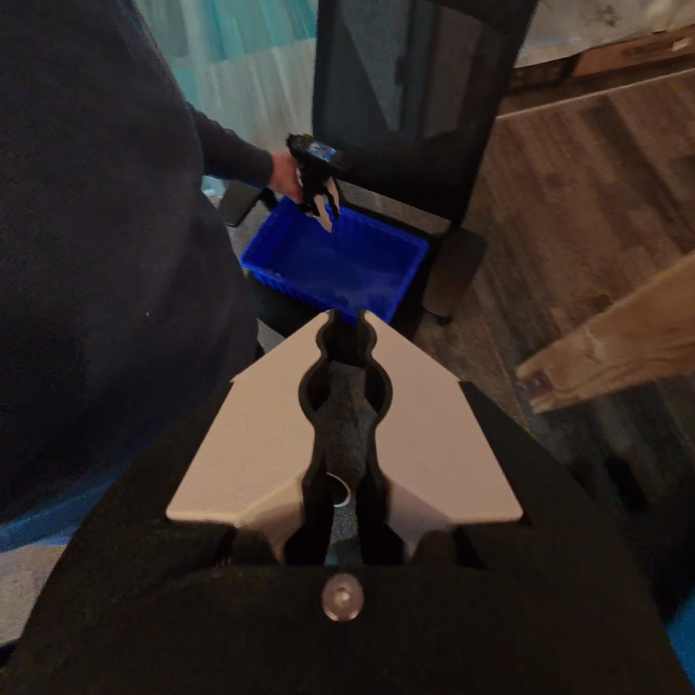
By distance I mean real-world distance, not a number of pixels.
Any idea how far the spot at pixel (183, 329) is from the spot at pixel (93, 691)? No need to be exact. Reply in plain English.
The actual distance between the spot at pixel (183, 329) and the spot at pixel (93, 691) is close to 26 centimeters.

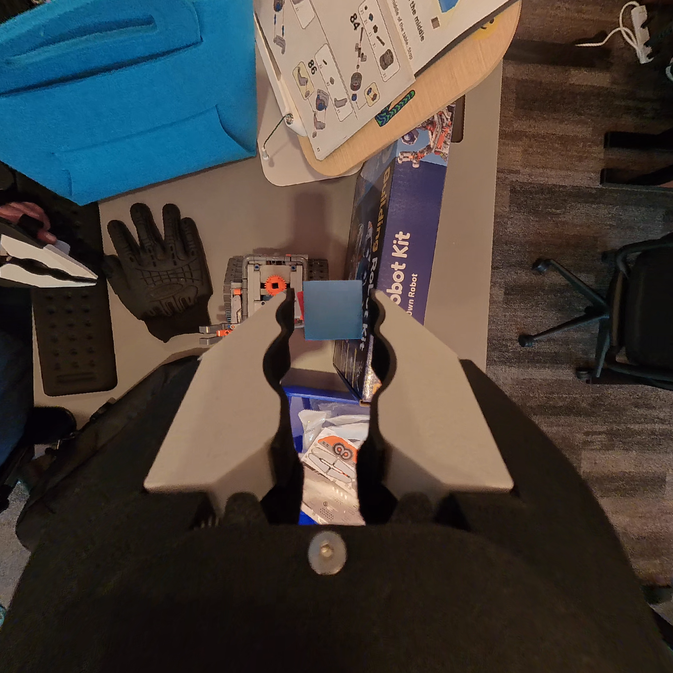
Any idea how far the spot at pixel (376, 41) is from the spot at pixel (200, 173)? No need to be exact. Reply in plain English.
The actual distance between the spot at pixel (376, 41) and the spot at pixel (200, 173) is close to 34 centimeters.

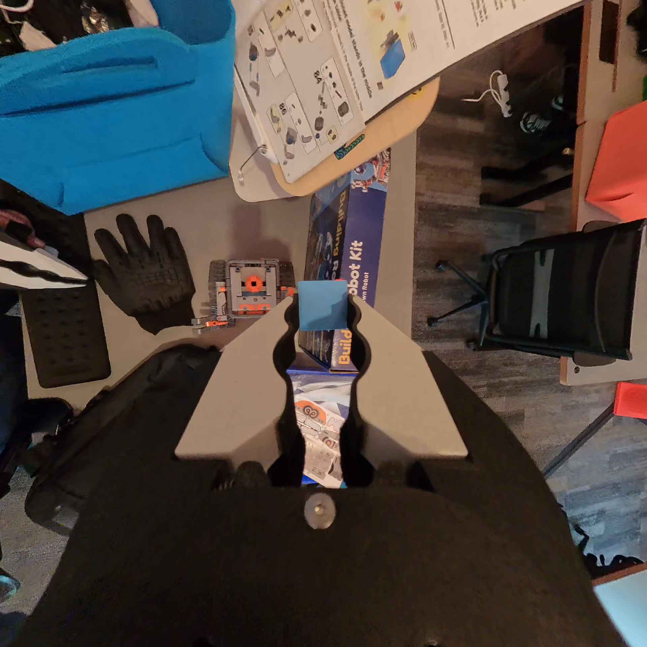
Any idea how far the spot at pixel (9, 152) is from the spot at pixel (596, 490)? No need to be exact. Reply in plain English.
The actual distance between the spot at pixel (9, 152) and the spot at pixel (596, 490) is close to 387 centimeters.

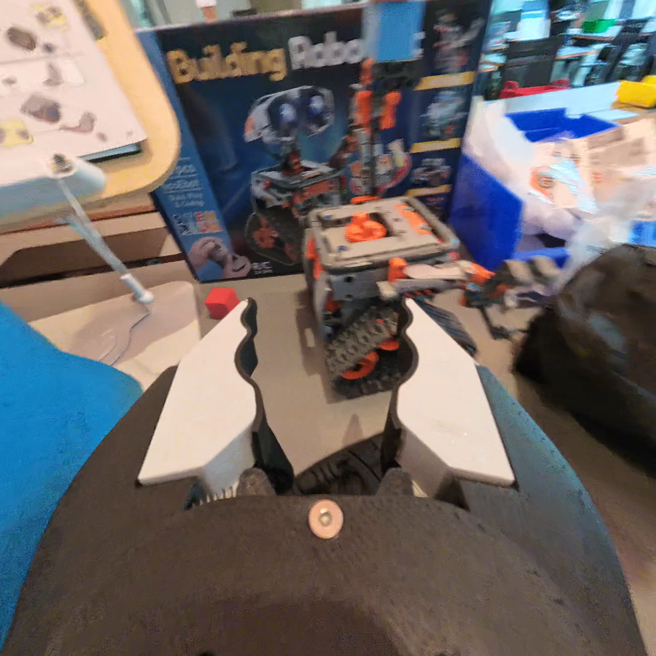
Any idea how far the spot at pixel (519, 440) is from the spot at pixel (428, 464)? No need to be exact. Reply in plain English.
The actual distance between the spot at pixel (519, 440) and the spot at pixel (428, 464) is close to 2 centimeters.

